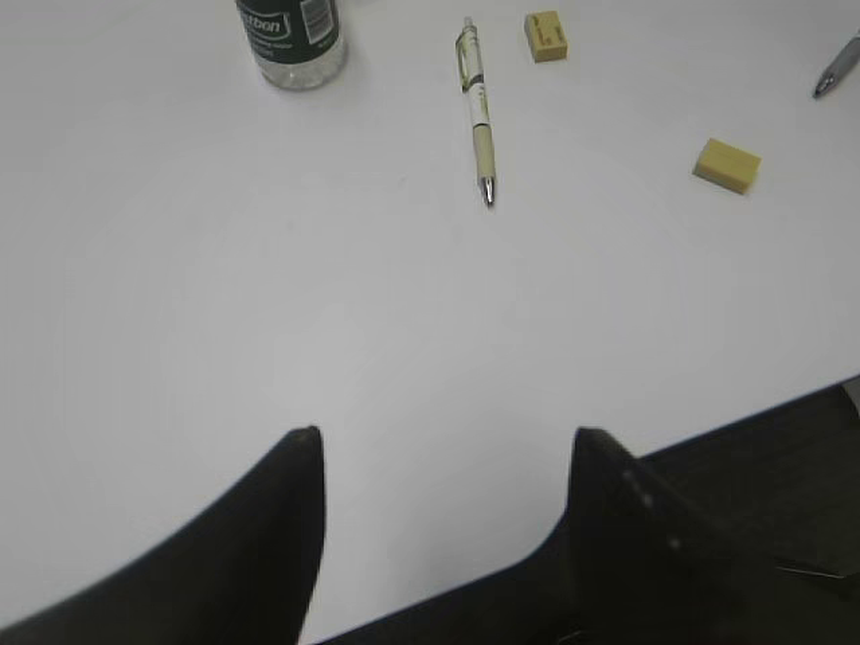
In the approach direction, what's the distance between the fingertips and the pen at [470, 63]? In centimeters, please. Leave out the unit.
35.2
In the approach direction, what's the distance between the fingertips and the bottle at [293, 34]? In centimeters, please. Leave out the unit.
31.4
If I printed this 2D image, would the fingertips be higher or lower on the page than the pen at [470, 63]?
lower
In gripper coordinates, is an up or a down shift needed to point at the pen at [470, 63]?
up
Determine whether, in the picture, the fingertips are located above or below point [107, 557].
above
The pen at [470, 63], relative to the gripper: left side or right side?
right
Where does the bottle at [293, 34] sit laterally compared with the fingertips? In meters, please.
0.084 to the left
